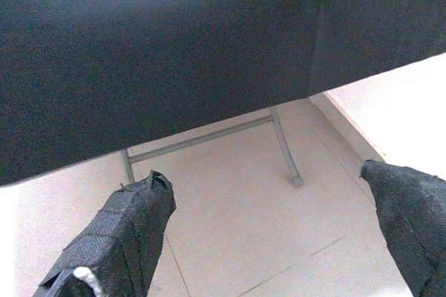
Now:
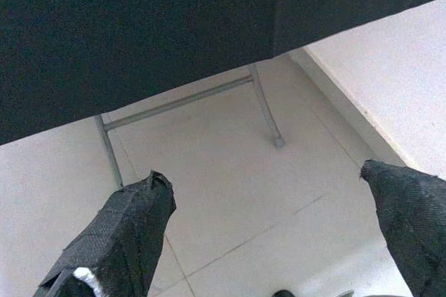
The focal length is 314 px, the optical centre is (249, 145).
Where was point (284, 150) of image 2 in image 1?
[302, 190]
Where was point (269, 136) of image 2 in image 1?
[287, 175]
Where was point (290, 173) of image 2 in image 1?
[308, 213]
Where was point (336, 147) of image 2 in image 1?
[355, 188]
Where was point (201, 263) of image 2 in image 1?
out of view
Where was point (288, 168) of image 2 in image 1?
[306, 208]
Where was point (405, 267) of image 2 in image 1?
on the gripper
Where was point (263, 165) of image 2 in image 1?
[281, 204]
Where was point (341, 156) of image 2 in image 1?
[360, 197]
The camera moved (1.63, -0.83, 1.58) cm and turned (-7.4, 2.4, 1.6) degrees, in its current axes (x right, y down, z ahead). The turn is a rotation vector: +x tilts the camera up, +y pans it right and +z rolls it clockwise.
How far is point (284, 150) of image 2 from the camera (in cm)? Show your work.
Same point in image 1: (302, 190)
Lens distortion: small
With the camera's turn undone = (302, 190) rotated by (7.4, -2.4, -1.6) degrees = (289, 148)
Disparity in x = 289 - 284 = 5 px, too small to triangulate
Depth ≈ 89.0 cm
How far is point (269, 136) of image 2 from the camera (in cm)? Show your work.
Same point in image 1: (287, 175)
Lens distortion: small
With the camera's turn undone = (287, 175) rotated by (7.4, -2.4, -1.6) degrees = (274, 133)
Disparity in x = 274 - 269 = 5 px, too small to triangulate
Depth ≈ 90.1 cm
